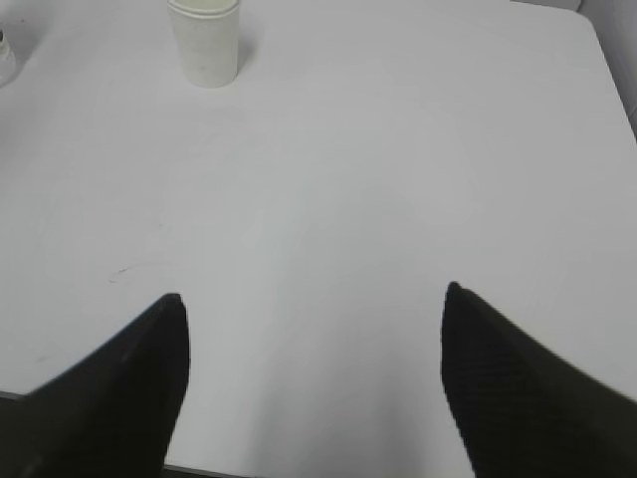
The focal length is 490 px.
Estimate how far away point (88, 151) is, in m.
0.429
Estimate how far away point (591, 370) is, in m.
0.349
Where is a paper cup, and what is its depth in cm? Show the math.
Pixel: (205, 41)
Endpoints: (177, 44), (238, 44)
Span in the image = 238 - 177 = 61 px
Real span ≈ 5.7 cm
Depth = focal length × real span / span in the image = 490 × 5.7 / 61 = 45.8 cm
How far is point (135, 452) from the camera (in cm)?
8.7
